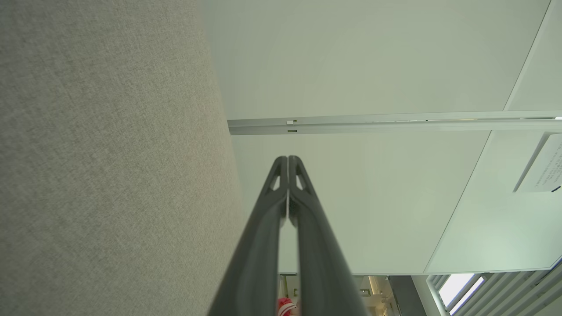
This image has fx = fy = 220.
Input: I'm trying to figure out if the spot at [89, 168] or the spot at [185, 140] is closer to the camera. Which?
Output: spot at [89, 168]
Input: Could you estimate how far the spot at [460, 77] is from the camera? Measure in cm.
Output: 61.6
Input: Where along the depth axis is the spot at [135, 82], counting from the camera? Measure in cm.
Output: 17.5
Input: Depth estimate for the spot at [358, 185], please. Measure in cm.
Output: 84.2
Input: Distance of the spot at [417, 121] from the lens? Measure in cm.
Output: 69.2
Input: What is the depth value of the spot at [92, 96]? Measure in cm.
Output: 13.8
